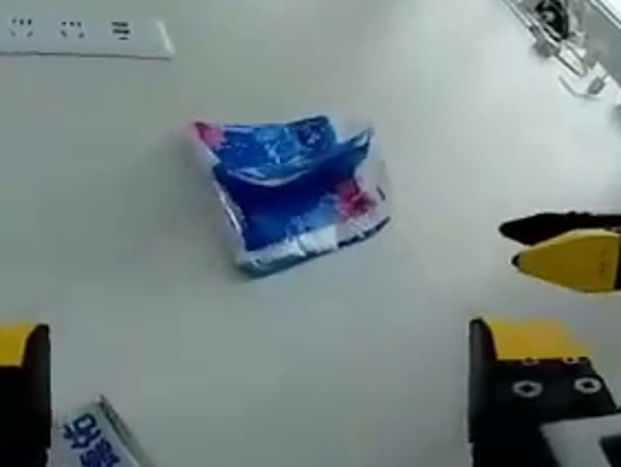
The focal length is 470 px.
How far away from the viewer does point <115, 183> sit, in inches? Leave out the unit.
10.0
From point <115, 183>, how far is point <58, 410>, in inches? Leave out the unit.
5.4
What distance is there between point <73, 395> and point <562, 307>, in inches? Leave out the unit.
15.8
Looking at this photo, is point <247, 18> or point <73, 395> farther from where the picture was taken?
point <247, 18>
Give the depth of point <64, 410> relative to the camera. Report lengths in inches. Leave out the unit.
7.0
